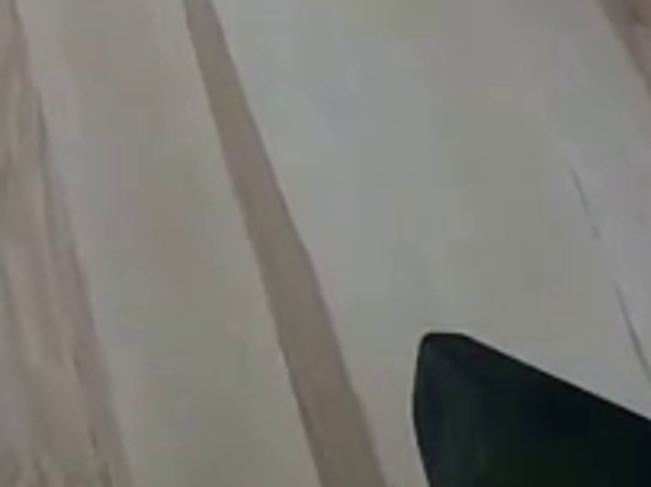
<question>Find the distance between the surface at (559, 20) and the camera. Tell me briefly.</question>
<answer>Estimated at 31.2cm.</answer>
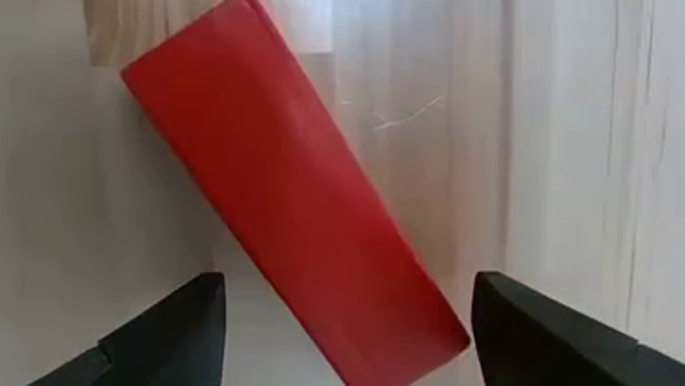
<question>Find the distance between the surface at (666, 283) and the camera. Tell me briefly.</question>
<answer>Estimated at 13.3cm.</answer>
